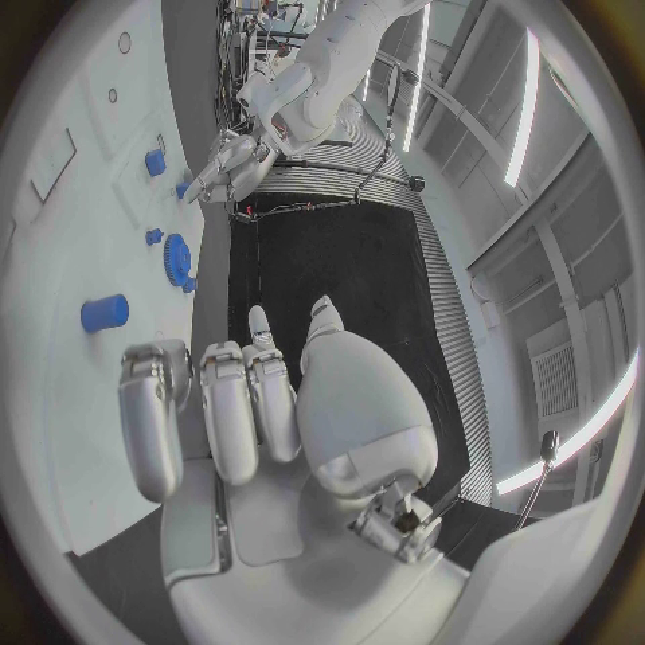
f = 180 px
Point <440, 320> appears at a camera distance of 1.220m.
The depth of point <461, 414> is 1.067m.
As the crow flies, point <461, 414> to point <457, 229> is 1.711m.
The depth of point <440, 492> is 0.812m.
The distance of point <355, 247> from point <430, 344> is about 0.746m.
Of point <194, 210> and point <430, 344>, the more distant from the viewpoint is point <430, 344>.
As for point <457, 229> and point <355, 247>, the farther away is point <457, 229>.
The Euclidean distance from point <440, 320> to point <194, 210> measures 1.529m.
